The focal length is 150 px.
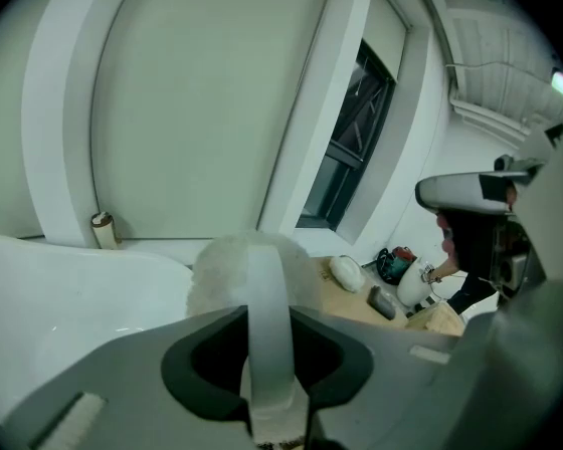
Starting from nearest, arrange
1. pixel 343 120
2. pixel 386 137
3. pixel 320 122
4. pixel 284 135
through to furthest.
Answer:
pixel 320 122
pixel 284 135
pixel 386 137
pixel 343 120

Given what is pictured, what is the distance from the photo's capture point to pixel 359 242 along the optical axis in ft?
4.41

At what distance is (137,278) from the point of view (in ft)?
1.14

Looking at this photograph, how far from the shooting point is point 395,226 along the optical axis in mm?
1774

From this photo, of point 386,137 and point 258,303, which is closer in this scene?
point 258,303

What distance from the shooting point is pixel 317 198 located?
5.100 feet

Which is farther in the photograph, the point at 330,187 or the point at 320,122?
the point at 330,187

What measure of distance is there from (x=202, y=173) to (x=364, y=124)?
1.33 metres

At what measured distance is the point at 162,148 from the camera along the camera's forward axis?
43.0 cm

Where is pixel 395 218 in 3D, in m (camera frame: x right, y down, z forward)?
(1.345, -0.092, 1.595)

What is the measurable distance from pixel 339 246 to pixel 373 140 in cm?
92.5

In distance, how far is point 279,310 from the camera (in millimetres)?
79

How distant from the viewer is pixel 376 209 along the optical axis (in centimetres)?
116.0

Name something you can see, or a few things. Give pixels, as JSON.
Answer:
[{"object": "tub", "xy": [30, 302]}]

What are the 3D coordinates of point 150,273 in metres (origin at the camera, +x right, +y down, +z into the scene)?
(-0.433, 0.159, 0.382)

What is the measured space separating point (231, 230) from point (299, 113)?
0.65 metres

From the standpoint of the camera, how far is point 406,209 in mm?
1659

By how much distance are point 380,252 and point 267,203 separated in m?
2.05
